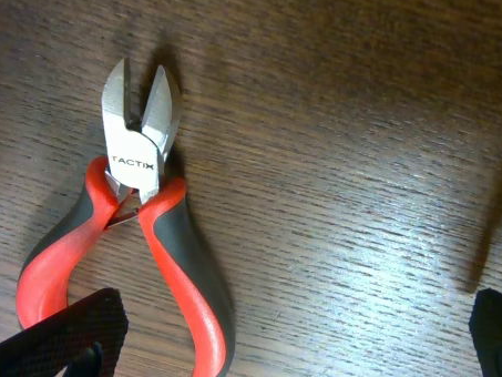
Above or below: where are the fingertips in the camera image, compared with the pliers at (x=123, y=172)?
below
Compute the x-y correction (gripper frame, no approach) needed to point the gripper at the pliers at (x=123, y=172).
41 mm left, 37 mm up
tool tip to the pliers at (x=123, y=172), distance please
approx. 55 mm
